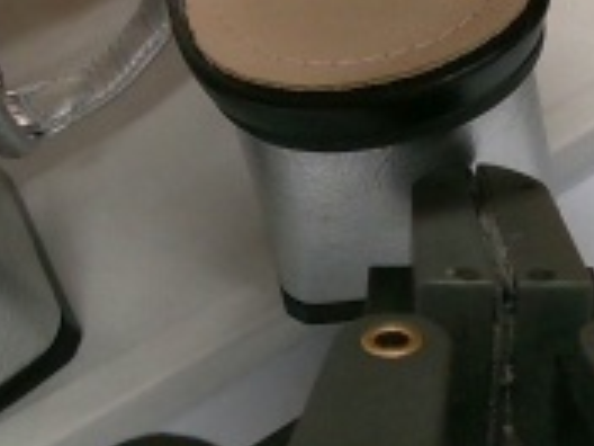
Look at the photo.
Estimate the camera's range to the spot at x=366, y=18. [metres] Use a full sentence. The spot at x=366, y=18 has a depth from the camera of 0.095 metres.
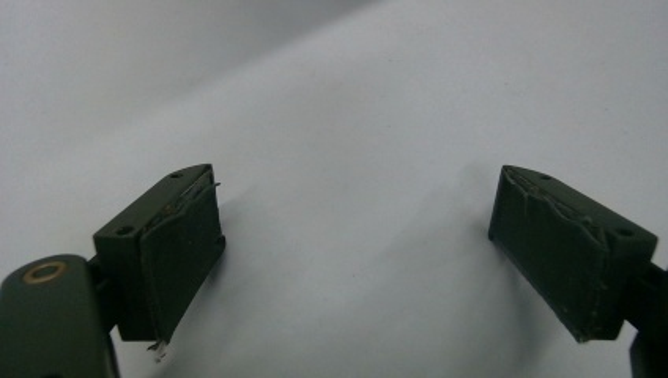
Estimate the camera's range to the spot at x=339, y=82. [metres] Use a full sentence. The spot at x=339, y=82 has a depth from the camera of 0.127 metres.
